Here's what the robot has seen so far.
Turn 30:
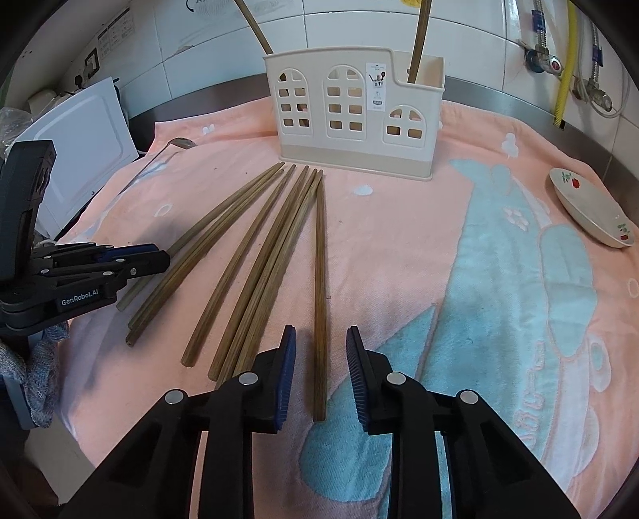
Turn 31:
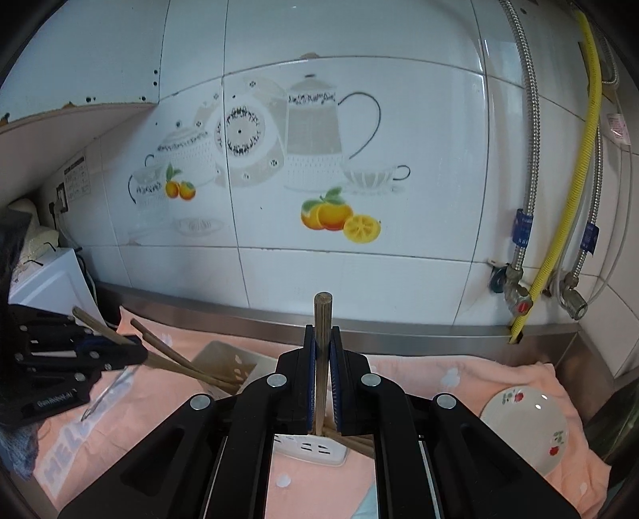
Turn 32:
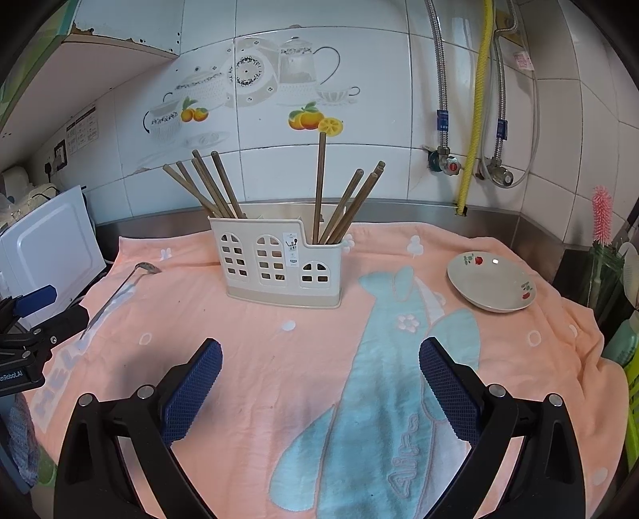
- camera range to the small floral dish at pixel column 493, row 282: 15.0 inches.
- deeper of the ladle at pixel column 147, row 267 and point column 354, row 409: The ladle at pixel column 147, row 267.
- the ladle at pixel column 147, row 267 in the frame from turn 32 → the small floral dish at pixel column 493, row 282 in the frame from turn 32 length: 27.5 inches.
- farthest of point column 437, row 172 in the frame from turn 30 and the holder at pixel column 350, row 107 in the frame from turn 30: Point column 437, row 172 in the frame from turn 30.
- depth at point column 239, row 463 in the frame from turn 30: 1.7 inches.
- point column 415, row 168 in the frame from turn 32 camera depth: 16.7 inches.
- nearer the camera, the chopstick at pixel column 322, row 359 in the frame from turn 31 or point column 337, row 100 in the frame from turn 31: The chopstick at pixel column 322, row 359 in the frame from turn 31.
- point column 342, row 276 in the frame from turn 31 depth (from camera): 13.1 inches.
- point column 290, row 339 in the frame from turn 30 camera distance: 4.3 inches.
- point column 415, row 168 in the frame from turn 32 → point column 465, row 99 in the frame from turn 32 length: 7.5 inches.
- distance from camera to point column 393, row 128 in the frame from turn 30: 8.2 inches.
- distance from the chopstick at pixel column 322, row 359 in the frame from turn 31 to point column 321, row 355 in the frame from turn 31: 0.1 inches.
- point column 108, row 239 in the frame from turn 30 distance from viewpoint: 8.8 inches.
